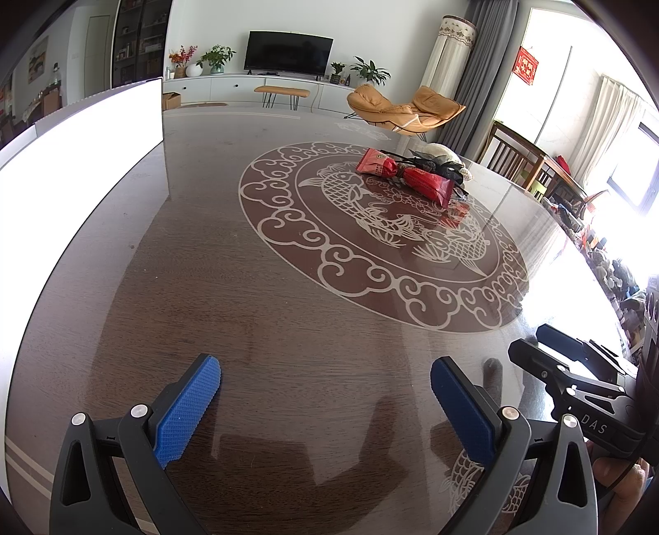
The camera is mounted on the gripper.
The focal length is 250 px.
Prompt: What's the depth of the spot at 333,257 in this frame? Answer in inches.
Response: That's 7.3 in.

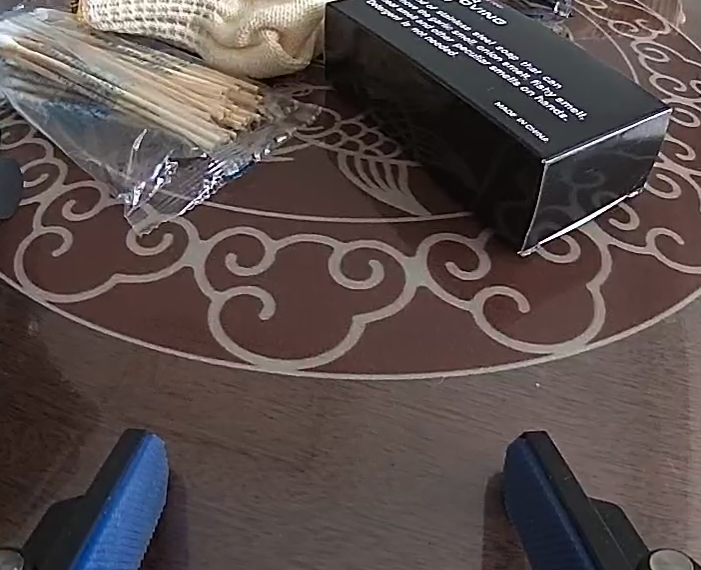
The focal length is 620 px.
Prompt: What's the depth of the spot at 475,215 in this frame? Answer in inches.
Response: That's 6.9 in.

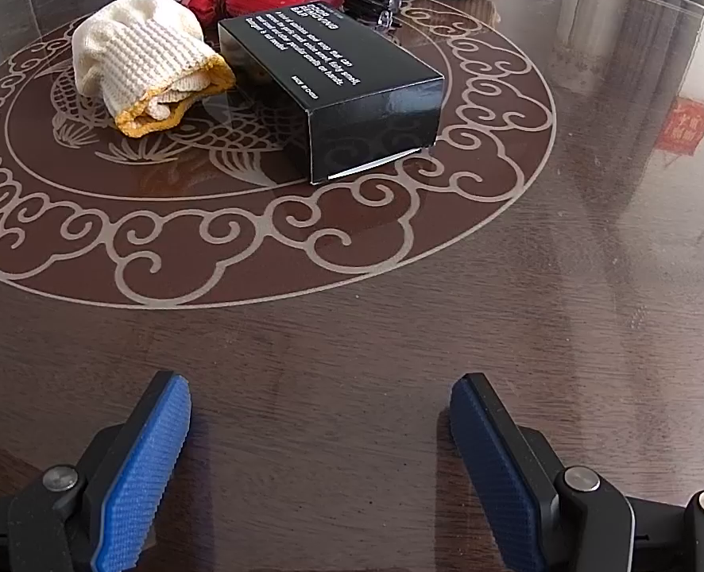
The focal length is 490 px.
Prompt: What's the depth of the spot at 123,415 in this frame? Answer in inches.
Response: That's 4.9 in.

